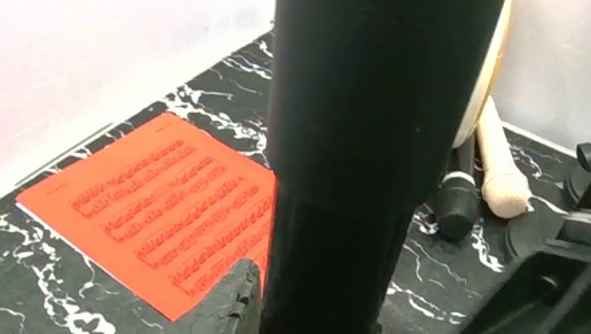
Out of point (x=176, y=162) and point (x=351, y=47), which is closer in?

point (x=351, y=47)

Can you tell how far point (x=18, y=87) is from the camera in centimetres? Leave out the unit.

57.9

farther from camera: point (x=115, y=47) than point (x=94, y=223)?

yes

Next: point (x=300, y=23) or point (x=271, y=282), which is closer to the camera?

point (x=300, y=23)

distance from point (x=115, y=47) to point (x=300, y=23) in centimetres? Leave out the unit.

64.3

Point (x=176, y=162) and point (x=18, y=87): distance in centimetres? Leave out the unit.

17.3

